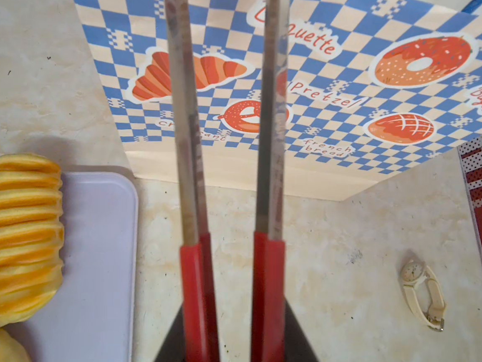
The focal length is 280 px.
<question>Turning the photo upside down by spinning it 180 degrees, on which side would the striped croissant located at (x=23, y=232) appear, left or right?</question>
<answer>right</answer>
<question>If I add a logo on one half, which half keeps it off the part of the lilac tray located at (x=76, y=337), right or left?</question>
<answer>right</answer>
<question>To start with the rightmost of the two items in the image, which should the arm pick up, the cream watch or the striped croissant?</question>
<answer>the cream watch</answer>
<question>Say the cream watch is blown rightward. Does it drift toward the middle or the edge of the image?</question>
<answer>the edge</answer>
